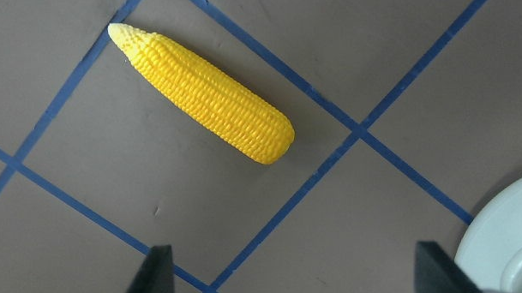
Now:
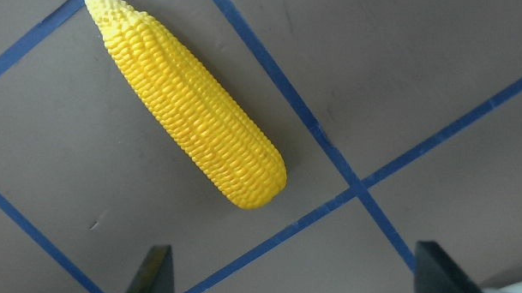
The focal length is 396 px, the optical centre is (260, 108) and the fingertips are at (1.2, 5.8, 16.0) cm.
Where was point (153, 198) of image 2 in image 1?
[197, 178]
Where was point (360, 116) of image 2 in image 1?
[342, 71]
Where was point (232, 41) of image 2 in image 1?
[226, 38]
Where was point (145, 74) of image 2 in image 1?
[165, 77]
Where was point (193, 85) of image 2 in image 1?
[203, 76]
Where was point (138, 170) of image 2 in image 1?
[180, 158]
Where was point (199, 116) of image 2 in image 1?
[213, 98]
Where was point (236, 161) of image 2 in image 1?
[249, 126]
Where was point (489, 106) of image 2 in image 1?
[449, 36]
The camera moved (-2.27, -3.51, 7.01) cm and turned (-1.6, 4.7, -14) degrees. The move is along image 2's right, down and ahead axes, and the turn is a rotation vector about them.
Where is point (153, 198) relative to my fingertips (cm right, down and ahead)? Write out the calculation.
In image 1: (197, 178)
Lens distortion: small
Corrected for the turn = (197, 178) rotated by (1.6, -4.7, 14) degrees = (150, 146)
Shift in y = 146 - 198 = -52 px
Pixels from centre = 146 - 108 = 38 px
Depth = (focal length · move down - pixels from centre · move ahead) / shift = (396 · (-3.51) - 38 · 7.01) / (-52) = (-1389.96 - 266.38) / (-52) = -1656.34 / (-52) = 31.9 cm
Right of the camera = (x - centre x) · depth / focal length = (153 - 260) · 31.9 / 396 = -8.6 cm
Down from the camera = (y - centre y) · depth / focal length = (198 - 108) · 31.9 / 396 = 7.2 cm
Offset = (right, down, depth) - fingertips = (-8.6, 7.2, 31.9) - (1.2, 5.8, 16.0) = (-9.8, 1.4, 15.9) cm
Between the fingers? no
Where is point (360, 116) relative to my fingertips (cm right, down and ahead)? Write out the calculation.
In image 1: (342, 71)
Lens distortion: small
Corrected for the turn = (342, 71) rotated by (1.6, -4.7, 14) degrees = (317, 77)
Shift in x = 317 - 360 = -43 px
Pixels from centre = 317 - 260 = 57 px
Depth = (focal length · move right - pixels from centre · move ahead) / shift = (396 · (-2.27) - 57 · 7.01) / (-43) = (-898.92 - 399.57) / (-43) = -1298.49 / (-43) = 30.2 cm
Right of the camera = (x - centre x) · depth / focal length = (360 - 260) · 30.2 / 396 = 7.6 cm
Down from the camera = (y - centre y) · depth / focal length = (116 - 108) · 30.2 / 396 = 0.6 cm
Offset = (right, down, depth) - fingertips = (7.6, 0.6, 30.2) - (1.2, 5.8, 16.0) = (6.4, -5.2, 14.2) cm
Between the fingers? no
